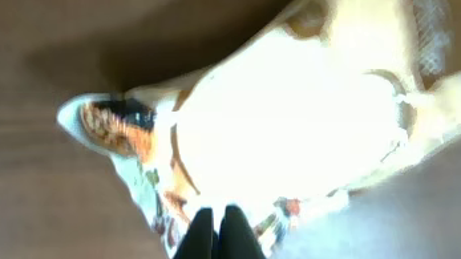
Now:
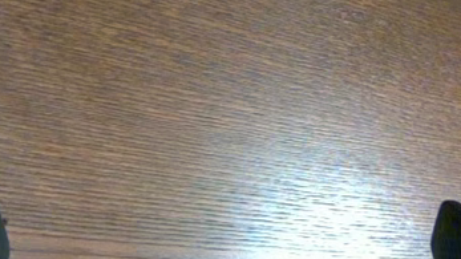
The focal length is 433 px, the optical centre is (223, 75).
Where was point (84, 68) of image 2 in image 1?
out of view
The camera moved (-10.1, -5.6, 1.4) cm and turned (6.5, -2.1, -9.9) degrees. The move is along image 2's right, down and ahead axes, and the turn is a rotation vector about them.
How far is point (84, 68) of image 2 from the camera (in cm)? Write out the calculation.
Match in image 1: out of view, so can't triangulate
Depth by eye ≈ 15.9 cm
